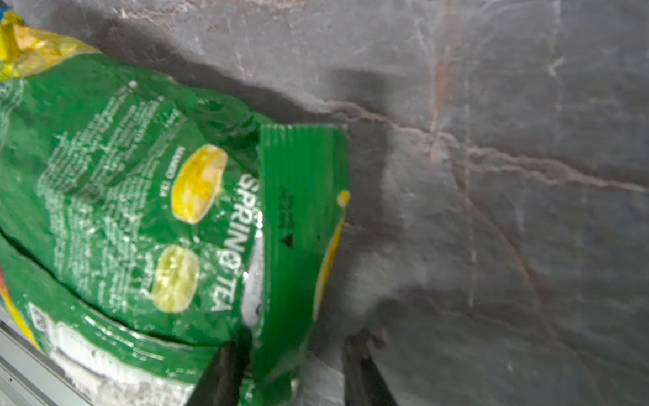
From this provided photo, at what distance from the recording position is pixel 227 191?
0.266 ft

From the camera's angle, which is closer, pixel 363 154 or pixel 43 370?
pixel 363 154

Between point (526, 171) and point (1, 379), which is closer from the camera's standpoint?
point (526, 171)

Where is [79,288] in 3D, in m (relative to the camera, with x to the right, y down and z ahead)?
(-0.066, 0.021, 0.098)

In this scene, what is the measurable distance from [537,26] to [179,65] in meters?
0.092

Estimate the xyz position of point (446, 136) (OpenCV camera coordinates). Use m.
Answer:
(0.026, -0.014, 0.084)

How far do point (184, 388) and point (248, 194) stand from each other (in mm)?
55

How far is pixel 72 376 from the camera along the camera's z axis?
0.118m

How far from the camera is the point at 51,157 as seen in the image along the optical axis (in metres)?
0.092

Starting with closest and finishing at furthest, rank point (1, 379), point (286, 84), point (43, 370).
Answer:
point (286, 84)
point (43, 370)
point (1, 379)

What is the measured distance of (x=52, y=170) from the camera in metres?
0.092

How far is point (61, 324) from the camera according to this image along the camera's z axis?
108mm

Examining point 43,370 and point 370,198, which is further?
point 43,370

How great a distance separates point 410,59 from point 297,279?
0.168 feet

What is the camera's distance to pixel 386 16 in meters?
0.080

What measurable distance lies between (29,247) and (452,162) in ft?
0.389

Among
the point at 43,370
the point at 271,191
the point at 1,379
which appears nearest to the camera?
the point at 271,191

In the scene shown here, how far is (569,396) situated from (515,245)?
1.29 inches

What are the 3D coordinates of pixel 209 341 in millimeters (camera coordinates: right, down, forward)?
(-28, 30, 91)

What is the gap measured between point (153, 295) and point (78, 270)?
2.5cm

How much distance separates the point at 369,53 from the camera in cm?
8.4

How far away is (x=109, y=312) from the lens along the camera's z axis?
0.317ft

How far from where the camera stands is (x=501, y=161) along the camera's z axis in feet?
0.266
